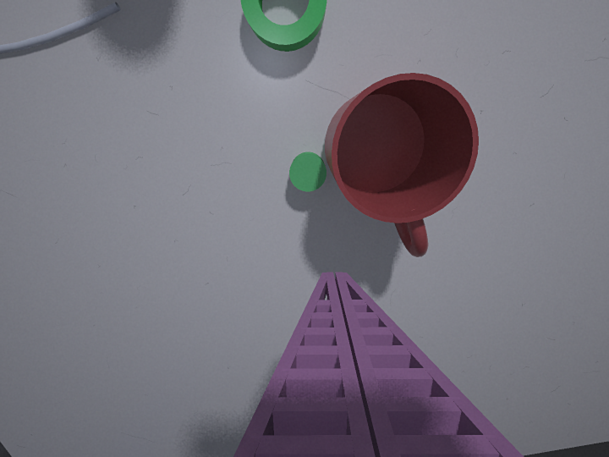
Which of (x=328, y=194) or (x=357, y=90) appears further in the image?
(x=328, y=194)

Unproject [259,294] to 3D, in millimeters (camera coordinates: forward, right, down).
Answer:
(278, -40, 59)

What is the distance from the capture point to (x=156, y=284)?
0.28 m

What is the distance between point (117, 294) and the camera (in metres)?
0.28

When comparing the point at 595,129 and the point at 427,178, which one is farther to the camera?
the point at 595,129

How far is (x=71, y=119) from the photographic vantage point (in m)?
0.23

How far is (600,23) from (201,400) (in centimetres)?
44.9

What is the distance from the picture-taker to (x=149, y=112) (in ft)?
0.76

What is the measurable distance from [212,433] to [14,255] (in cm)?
25.4

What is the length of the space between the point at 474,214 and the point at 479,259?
41 mm

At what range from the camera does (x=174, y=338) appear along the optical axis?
0.29 metres

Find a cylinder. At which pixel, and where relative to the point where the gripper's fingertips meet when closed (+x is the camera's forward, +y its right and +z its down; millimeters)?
[308,172], offset (104, -9, -59)

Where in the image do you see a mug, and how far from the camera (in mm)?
[403, 151], 234 mm

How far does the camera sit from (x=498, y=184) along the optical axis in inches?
9.62

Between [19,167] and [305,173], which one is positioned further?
[19,167]

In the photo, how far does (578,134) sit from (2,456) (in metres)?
2.55

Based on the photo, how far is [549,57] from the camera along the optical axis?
21.7cm

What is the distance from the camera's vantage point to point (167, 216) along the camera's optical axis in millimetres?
256

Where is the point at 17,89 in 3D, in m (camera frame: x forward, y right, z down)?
(0.228, -0.210, -0.102)
